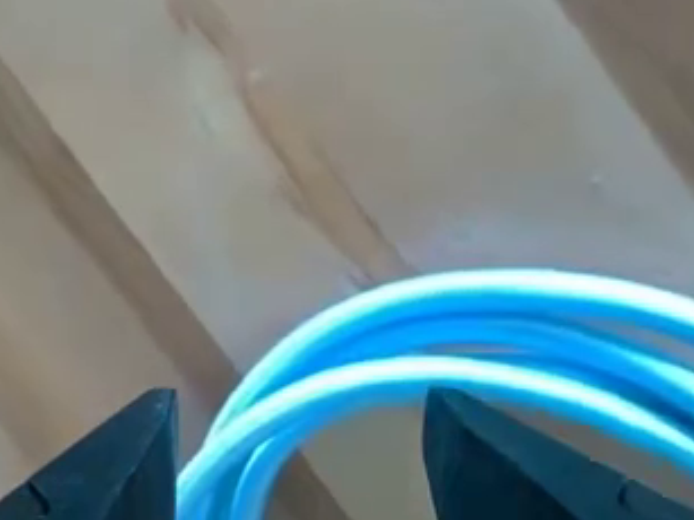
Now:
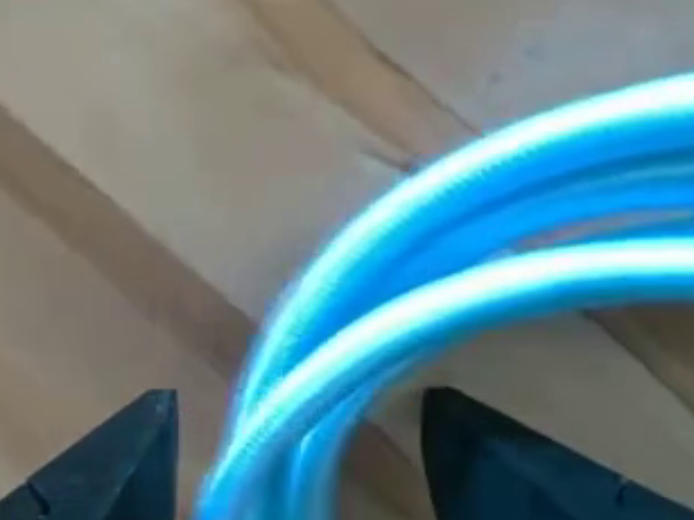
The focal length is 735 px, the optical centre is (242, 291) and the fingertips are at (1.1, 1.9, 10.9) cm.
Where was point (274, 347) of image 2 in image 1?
[247, 385]
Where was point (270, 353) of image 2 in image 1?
[243, 390]
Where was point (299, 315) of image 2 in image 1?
[270, 366]
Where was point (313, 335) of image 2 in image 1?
[276, 382]
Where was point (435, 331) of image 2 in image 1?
[365, 393]
